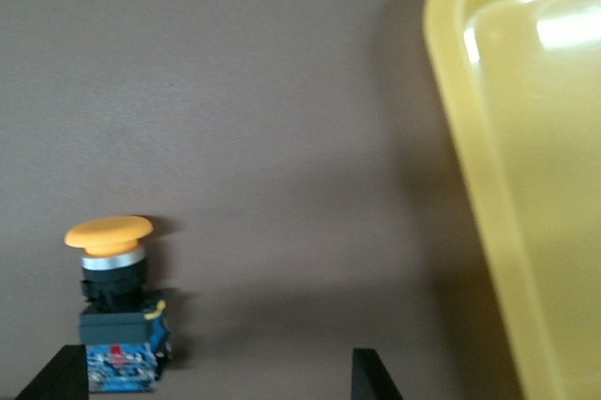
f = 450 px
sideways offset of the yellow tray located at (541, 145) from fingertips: Right by 14.1 cm
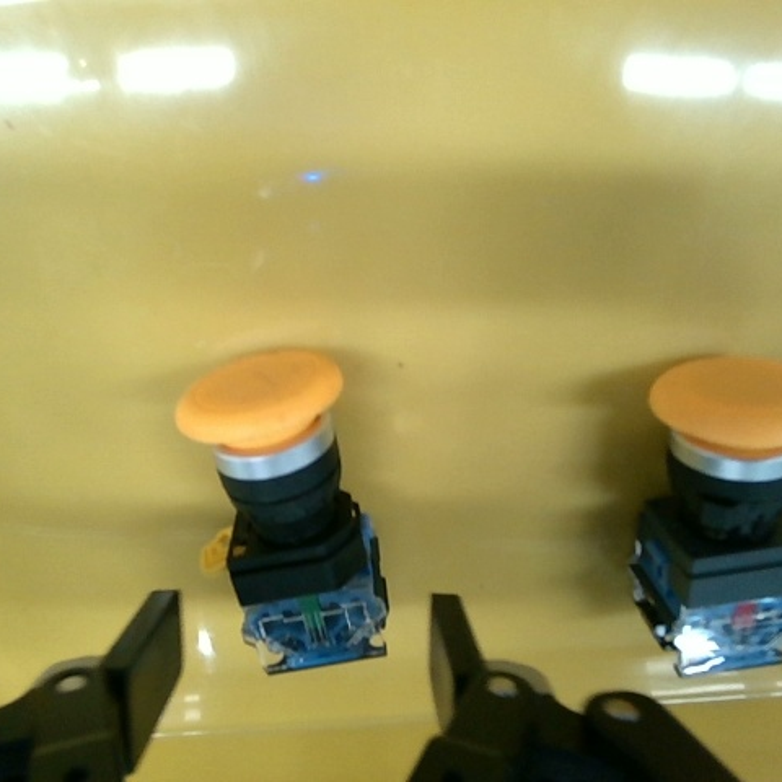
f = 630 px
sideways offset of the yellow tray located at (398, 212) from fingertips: Right by 2.2 cm
